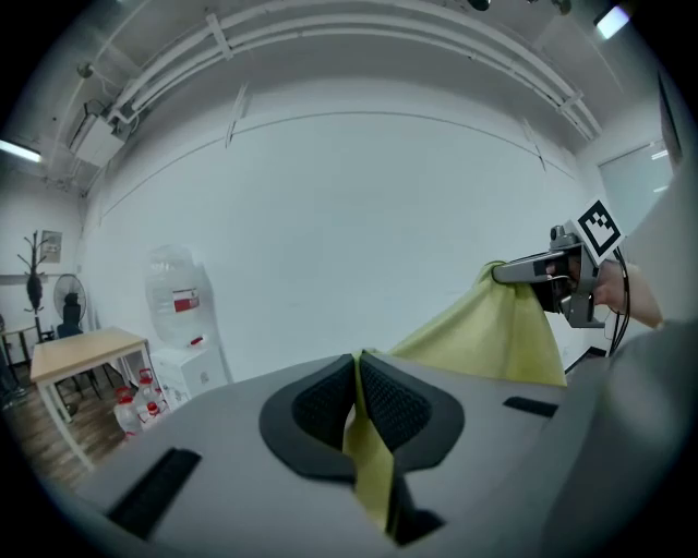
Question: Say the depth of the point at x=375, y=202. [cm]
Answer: The camera is separated from the point at x=375, y=202 by 73.7cm.

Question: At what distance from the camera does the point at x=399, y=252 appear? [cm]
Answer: The depth at the point at x=399, y=252 is 74.1cm.

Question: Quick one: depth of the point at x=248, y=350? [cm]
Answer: From where the picture was taken, the point at x=248, y=350 is about 73.9cm away.

